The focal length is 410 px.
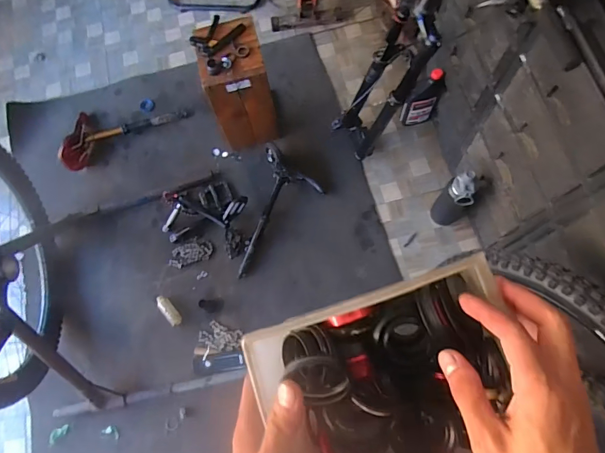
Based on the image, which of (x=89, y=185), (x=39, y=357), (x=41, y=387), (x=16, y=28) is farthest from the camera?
(x=16, y=28)

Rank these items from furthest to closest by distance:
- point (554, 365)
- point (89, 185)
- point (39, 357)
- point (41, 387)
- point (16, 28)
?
point (16, 28)
point (89, 185)
point (41, 387)
point (39, 357)
point (554, 365)

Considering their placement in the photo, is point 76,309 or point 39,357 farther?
point 76,309

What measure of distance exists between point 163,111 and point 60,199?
0.498 meters

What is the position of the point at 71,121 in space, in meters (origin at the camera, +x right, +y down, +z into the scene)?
(-0.916, -0.415, 1.639)

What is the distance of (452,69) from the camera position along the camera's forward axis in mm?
1289

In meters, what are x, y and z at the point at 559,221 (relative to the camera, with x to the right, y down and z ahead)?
(0.595, -0.011, 0.963)

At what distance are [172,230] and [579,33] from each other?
1253mm

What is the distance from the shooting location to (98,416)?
1.328 meters

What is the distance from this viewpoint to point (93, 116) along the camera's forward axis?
1650mm

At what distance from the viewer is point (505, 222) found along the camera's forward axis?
1205 mm

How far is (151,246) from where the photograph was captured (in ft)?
4.883

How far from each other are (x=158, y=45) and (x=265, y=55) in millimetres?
541

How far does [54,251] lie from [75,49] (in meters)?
0.898

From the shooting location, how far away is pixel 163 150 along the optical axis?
1.605 metres

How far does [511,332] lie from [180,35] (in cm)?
185.2

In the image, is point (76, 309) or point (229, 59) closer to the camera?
point (229, 59)

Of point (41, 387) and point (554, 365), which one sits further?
point (41, 387)

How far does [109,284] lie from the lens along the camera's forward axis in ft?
4.815

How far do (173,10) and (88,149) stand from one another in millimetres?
731

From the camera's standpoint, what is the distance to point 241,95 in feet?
4.182

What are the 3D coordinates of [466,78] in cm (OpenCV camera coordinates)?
(47.6, -42.9, 120.5)

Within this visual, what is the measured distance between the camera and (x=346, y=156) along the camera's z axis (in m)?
1.506
